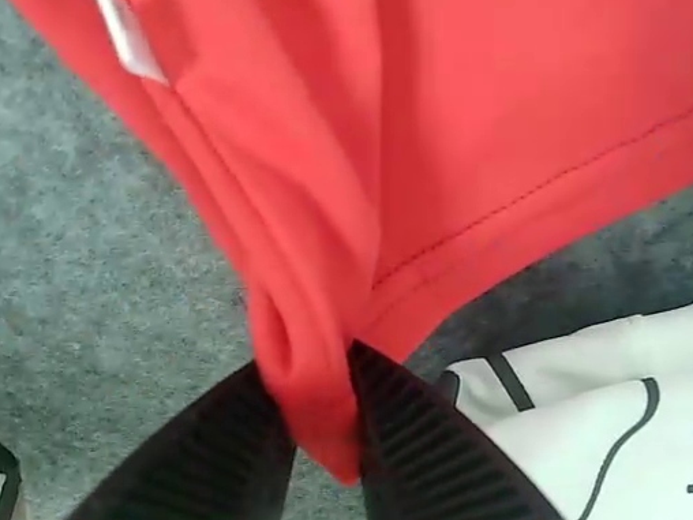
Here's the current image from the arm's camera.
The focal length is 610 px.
Question: which one is more distant the spot at pixel (677, 324) or the spot at pixel (240, 160)
Answer: the spot at pixel (677, 324)

Question: How far would I have to move to get from the spot at pixel (62, 232) to the spot at pixel (667, 386) in a straight line? A rough figure will do.
Answer: 0.17 m

Question: How much is the distance from the spot at pixel (677, 324) to the spot at pixel (78, 187)? A rough figure will do.
Answer: 0.17 m

Question: How far from the spot at pixel (240, 160) is the spot at pixel (573, 440)? A rough figure will do.
Answer: 0.11 m

Question: Would you say the spot at pixel (573, 440) sits under 0.06 m away from the camera? True or false?
Answer: false

Question: Is it the case that the spot at pixel (667, 386) is closer to the camera than the spot at pixel (45, 279)? True or false?
Answer: true

Question: How far from the camera would you say the spot at pixel (62, 232) is? A rough figure will do.
Answer: 0.18 m

